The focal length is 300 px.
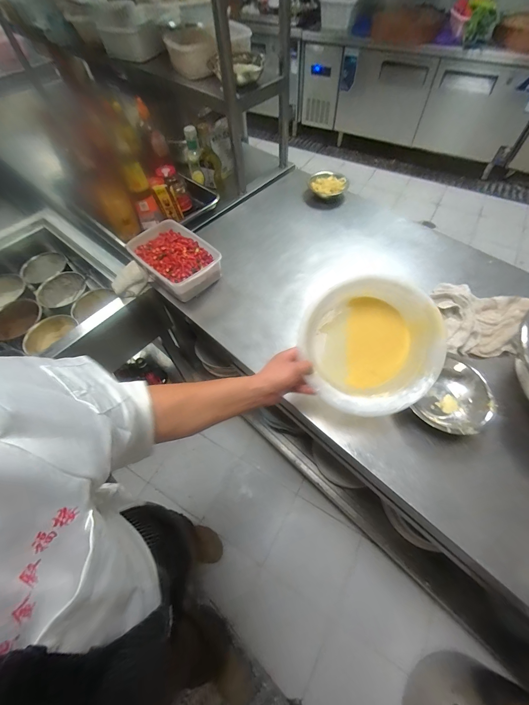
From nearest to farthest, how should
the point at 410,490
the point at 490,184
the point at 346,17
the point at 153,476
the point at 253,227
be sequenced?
the point at 410,490, the point at 253,227, the point at 153,476, the point at 346,17, the point at 490,184

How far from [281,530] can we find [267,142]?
2.378m

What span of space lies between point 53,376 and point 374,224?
0.985 m

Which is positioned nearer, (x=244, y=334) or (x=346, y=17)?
(x=244, y=334)

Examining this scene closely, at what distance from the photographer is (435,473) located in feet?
1.949

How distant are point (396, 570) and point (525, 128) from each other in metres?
2.250

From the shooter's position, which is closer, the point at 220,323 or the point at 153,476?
the point at 220,323

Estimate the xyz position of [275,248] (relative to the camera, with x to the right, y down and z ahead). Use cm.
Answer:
(3.5, -32.7, 92.9)

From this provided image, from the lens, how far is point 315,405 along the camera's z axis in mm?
702

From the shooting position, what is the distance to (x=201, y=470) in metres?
1.314

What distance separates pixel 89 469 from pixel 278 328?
60.7 cm

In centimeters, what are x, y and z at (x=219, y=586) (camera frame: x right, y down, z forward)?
(-17.3, 89.0, 113.0)

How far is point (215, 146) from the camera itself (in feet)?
3.108

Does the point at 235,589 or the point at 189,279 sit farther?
the point at 235,589

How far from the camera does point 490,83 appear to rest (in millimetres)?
1534

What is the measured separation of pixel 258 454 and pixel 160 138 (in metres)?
1.219

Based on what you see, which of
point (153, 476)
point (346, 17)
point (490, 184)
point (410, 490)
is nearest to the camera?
point (410, 490)

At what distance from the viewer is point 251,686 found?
3.098 feet

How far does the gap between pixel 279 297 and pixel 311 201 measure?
1.388 feet

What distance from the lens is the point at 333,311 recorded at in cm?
63.4

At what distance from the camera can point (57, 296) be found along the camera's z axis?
2.971ft

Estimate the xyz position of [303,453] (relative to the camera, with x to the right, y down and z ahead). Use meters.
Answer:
(0.150, 0.385, 1.131)

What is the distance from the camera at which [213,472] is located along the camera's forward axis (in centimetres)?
131.5
